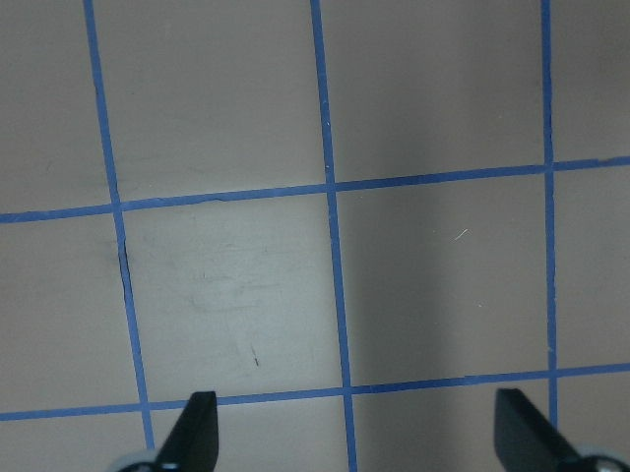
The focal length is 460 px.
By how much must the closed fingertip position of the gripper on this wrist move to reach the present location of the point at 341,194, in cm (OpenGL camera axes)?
(1.2, 10.4, -34.8)

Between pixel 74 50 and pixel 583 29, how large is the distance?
0.546m

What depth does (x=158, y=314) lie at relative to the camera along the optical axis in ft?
1.731

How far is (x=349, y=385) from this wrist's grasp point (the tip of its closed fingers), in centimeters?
39.6

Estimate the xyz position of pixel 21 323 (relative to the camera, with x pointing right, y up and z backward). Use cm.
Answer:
(-34.8, -10.3, -53.0)

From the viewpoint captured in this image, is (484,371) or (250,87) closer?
(250,87)

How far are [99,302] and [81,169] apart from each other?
6.01 inches

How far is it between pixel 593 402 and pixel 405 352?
233mm

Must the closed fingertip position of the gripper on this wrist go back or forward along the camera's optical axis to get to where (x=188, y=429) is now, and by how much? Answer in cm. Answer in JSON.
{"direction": "back", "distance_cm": 4.0}

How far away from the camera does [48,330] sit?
53.1 cm

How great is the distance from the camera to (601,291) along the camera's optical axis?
520 millimetres

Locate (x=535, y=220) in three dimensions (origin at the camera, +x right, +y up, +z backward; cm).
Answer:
(24.3, 1.6, -51.0)

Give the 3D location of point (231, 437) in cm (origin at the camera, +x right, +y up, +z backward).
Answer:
(-10.5, -24.3, -54.6)

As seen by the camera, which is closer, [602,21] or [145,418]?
[602,21]

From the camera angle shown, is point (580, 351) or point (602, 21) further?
point (580, 351)

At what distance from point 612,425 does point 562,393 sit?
7.5 centimetres

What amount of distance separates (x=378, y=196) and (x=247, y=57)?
20.7 centimetres

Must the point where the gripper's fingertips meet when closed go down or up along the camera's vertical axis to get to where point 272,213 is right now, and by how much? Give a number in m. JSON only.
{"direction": "up", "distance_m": 0.082}

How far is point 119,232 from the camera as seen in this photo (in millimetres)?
515

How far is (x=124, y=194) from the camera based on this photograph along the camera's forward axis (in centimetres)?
51.0

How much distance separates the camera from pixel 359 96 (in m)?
0.495

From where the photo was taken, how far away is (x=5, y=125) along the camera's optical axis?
0.501m

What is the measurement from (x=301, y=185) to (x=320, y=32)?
0.163m

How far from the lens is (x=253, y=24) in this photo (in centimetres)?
48.6

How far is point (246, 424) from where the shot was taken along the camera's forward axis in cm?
54.4
